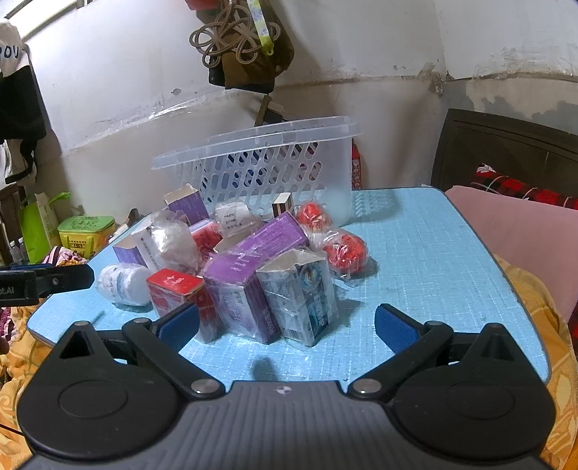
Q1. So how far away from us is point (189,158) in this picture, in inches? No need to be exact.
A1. 12 in

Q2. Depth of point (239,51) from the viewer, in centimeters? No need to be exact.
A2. 68 cm

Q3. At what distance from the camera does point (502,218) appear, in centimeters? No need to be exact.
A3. 59 cm

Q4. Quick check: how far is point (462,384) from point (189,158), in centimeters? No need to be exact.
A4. 34 cm

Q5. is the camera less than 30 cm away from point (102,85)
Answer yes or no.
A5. no

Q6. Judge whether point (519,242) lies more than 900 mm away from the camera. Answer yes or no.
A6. no

